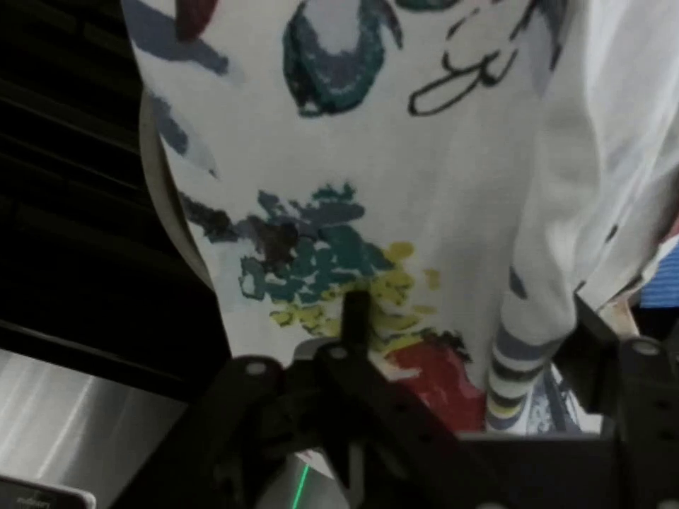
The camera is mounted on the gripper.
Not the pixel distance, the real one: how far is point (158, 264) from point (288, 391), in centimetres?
25.6 centimetres
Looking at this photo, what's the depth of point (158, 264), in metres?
0.347 metres
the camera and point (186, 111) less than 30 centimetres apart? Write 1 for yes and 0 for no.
1
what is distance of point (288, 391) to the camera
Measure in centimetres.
11.6 centimetres
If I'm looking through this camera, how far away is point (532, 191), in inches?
4.7 inches
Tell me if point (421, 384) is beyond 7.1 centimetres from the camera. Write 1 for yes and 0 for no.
1
